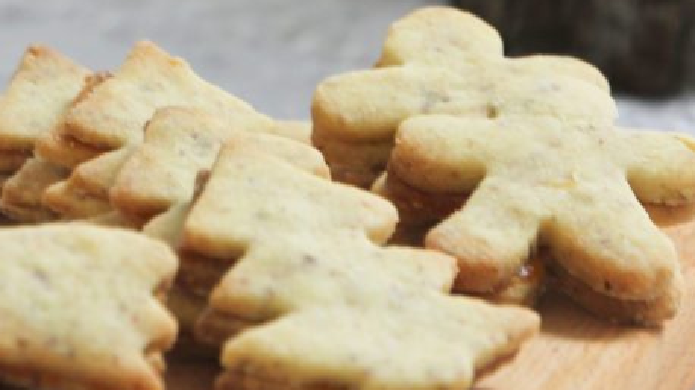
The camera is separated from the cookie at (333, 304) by 0.52 m.
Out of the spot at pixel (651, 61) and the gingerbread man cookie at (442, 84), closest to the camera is the gingerbread man cookie at (442, 84).
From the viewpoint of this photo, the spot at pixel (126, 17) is 0.76 m away.
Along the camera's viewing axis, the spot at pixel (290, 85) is 0.72 m out.
